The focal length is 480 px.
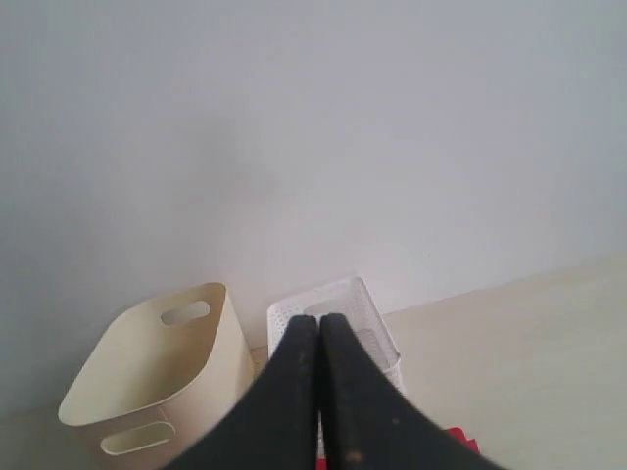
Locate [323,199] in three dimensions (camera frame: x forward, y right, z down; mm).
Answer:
(660, 16, -23)

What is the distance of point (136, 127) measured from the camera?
619 mm

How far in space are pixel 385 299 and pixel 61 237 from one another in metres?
0.477

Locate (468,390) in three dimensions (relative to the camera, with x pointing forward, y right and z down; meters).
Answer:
(0.559, 0.180, 0.200)

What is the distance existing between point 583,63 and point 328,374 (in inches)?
24.68

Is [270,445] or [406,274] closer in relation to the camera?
[270,445]

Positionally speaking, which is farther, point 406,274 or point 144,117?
point 406,274

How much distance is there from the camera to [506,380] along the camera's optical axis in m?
0.555

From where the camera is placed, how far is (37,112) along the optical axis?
0.612 metres

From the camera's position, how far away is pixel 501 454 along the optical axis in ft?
1.558

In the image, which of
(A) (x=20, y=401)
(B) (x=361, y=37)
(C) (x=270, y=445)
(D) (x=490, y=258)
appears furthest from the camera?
(A) (x=20, y=401)

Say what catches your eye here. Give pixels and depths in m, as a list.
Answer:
- bin (157, 377): 0.718 m

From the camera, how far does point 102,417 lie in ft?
1.911

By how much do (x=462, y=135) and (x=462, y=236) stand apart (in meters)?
0.147

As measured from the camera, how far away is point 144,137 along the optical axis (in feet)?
2.050

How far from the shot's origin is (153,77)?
59.3 cm

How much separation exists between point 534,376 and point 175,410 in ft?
1.288

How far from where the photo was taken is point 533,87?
1.960 feet
